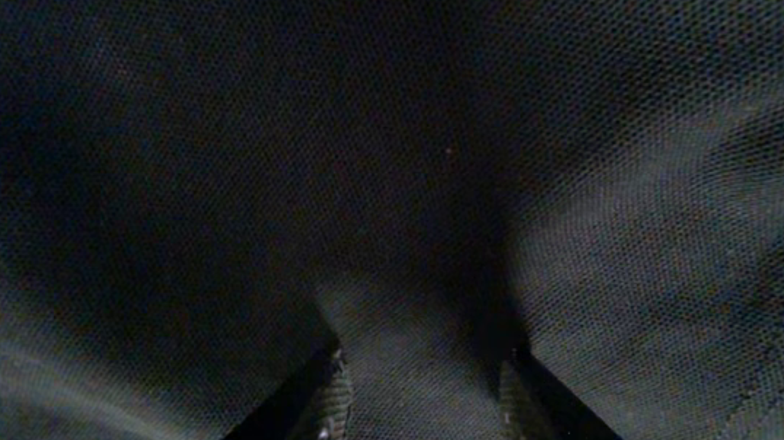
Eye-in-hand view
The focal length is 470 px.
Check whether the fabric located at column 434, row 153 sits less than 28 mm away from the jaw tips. No
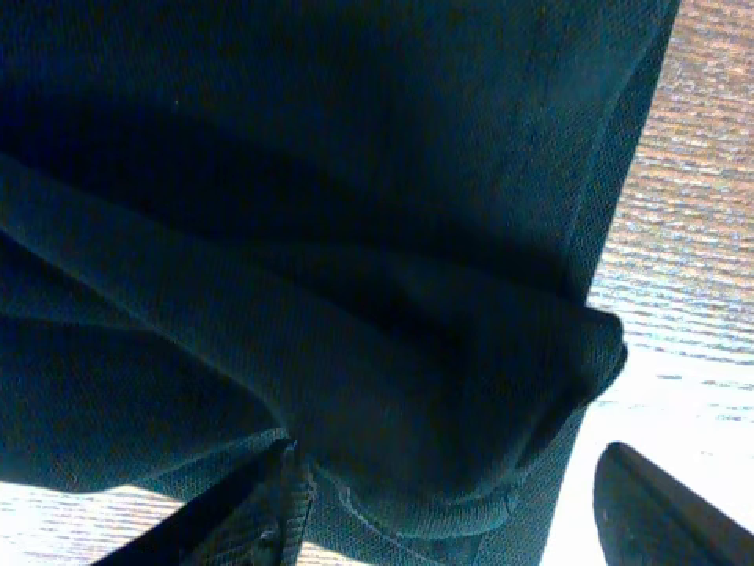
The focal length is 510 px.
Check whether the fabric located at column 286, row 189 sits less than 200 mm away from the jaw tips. Yes
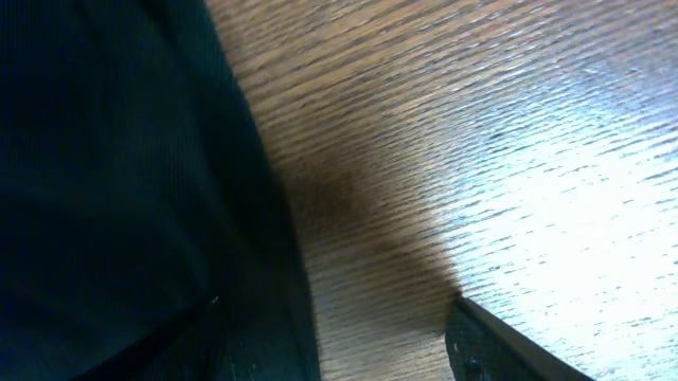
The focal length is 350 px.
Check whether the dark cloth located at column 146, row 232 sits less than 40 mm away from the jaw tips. No
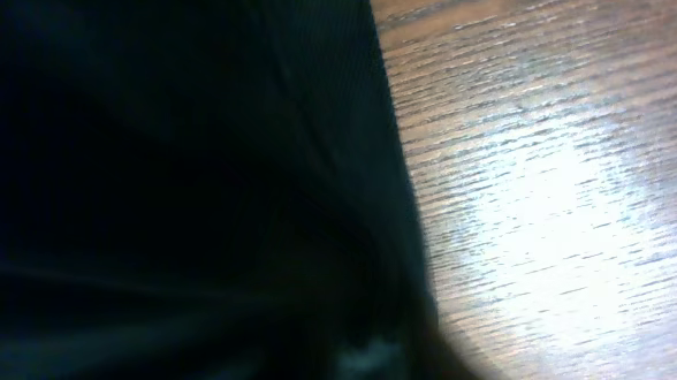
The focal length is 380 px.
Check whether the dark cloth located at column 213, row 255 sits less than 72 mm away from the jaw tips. Yes
